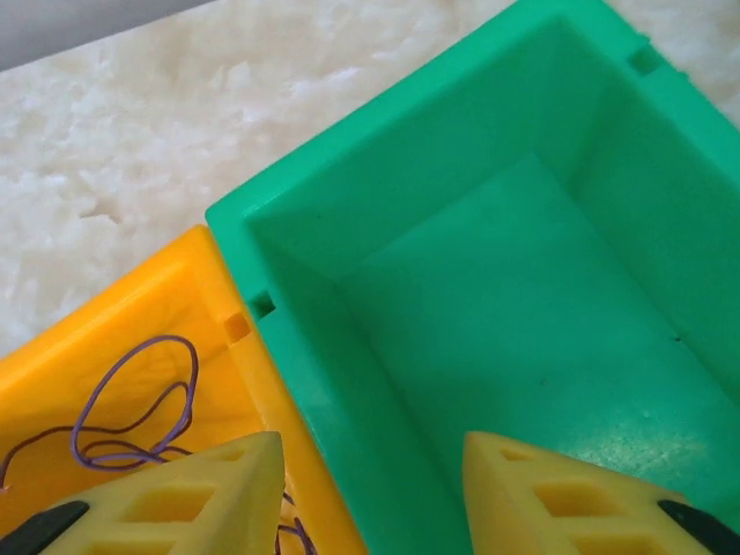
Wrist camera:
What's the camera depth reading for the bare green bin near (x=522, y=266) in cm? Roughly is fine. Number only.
18
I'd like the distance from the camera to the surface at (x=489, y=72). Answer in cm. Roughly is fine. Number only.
13
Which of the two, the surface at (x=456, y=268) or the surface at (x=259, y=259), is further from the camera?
surface at (x=456, y=268)
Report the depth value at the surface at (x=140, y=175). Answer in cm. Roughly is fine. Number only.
24
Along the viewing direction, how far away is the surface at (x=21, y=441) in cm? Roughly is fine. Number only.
17
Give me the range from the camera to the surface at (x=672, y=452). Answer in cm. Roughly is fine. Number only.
15
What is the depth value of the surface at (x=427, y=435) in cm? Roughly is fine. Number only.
17
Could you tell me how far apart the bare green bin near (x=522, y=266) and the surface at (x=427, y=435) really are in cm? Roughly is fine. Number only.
8
